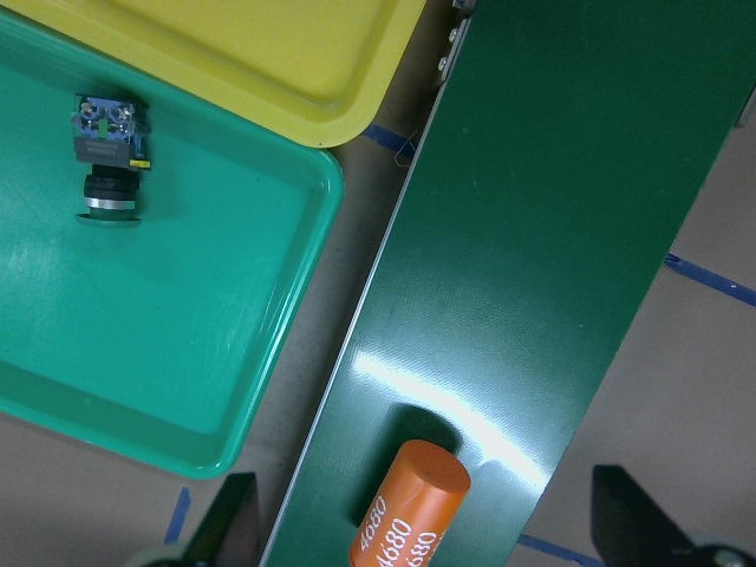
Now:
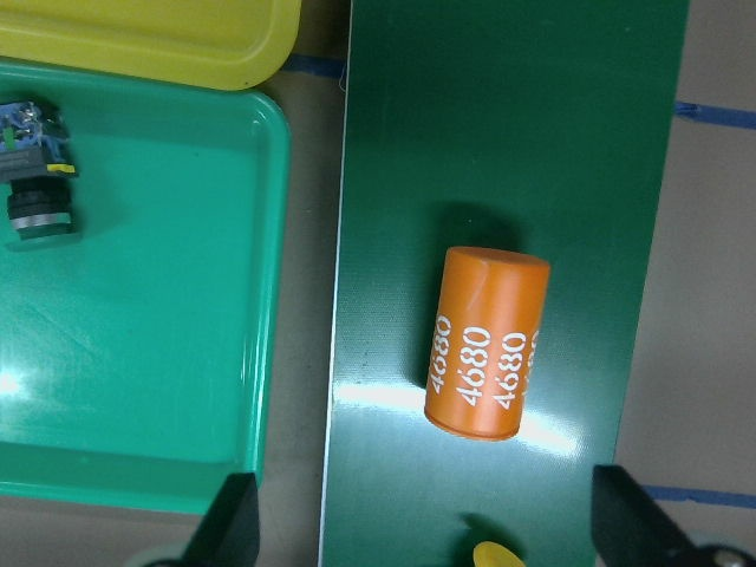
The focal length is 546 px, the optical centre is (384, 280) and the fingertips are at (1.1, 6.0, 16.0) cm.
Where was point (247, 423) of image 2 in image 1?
[237, 409]
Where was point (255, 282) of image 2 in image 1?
[278, 300]
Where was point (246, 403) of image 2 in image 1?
[241, 393]
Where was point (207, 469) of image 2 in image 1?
[191, 436]
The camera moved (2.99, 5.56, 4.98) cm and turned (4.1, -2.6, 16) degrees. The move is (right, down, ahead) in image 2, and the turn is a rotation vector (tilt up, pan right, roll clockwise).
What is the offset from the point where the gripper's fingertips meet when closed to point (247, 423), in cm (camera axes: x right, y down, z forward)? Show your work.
Match in image 1: (237, 409)
Lens distortion: small
Without the rotation = (237, 409) rotated by (-4.1, 2.6, -16) degrees = (307, 482)
Disparity in x = 307 - 247 = 60 px
Pixels from centre = 307 - 384 = -77 px
Depth = (focal length * move right - pixels from centre * move ahead) / disparity = (546 * 2.99 - (-77) * 4.98) / 60 = (1632.54 - (-383.46)) / 60 = 2016 / 60 = 33.6 cm
Right of the camera = (x - centre x) * depth / focal length = (247 - 384) * 33.6 / 546 = -8.4 cm
Down from the camera = (y - centre y) * depth / focal length = (423 - 280) * 33.6 / 546 = 8.8 cm
Offset = (right, down, depth) - fingertips = (-8.4, 8.8, 33.6) - (1.1, 6.0, 16.0) = (-9.5, 2.8, 17.6) cm
Is that point where the fingertips would close? no
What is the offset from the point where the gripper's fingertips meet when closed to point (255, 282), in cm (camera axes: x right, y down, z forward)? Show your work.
Match in image 1: (278, 300)
Lens distortion: small
Without the rotation = (278, 300) rotated by (-4.1, 2.6, -16) degrees = (318, 364)
Disparity in y = 364 - 282 = 82 px
Pixels from centre = 364 - 280 = 84 px
Depth = (focal length * move down - pixels from centre * move ahead) / disparity = (546 * 5.56 - 84 * 4.98) / 82 = (3035.76 - 418.32) / 82 = 2617.44 / 82 = 31.9 cm
Right of the camera = (x - centre x) * depth / focal length = (255 - 384) * 31.9 / 546 = -7.5 cm
Down from the camera = (y - centre y) * depth / focal length = (282 - 280) * 31.9 / 546 = 0.1 cm
Offset = (right, down, depth) - fingertips = (-7.5, 0.1, 31.9) - (1.1, 6.0, 16.0) = (-8.6, -5.9, 15.9) cm
Is that point where the fingertips would close? no
